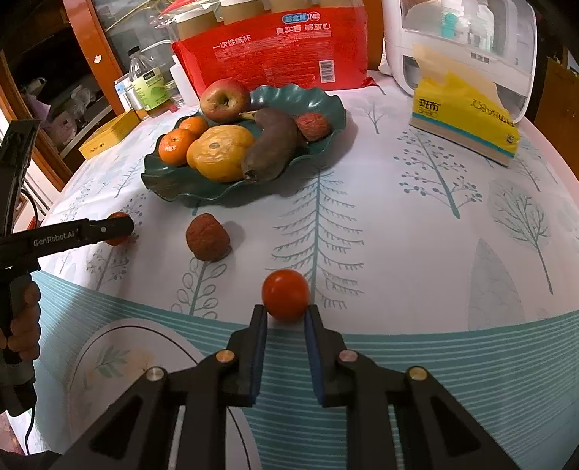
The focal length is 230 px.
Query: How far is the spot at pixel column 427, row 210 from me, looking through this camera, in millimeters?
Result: 160 mm
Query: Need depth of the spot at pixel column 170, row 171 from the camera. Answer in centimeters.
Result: 23.7 cm
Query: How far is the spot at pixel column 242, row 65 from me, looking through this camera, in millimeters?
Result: 271 mm
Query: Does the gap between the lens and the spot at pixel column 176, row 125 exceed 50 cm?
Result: no
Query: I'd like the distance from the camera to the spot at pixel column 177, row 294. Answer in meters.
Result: 0.154 m
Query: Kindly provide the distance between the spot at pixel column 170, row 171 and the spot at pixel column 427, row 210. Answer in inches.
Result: 10.4 in
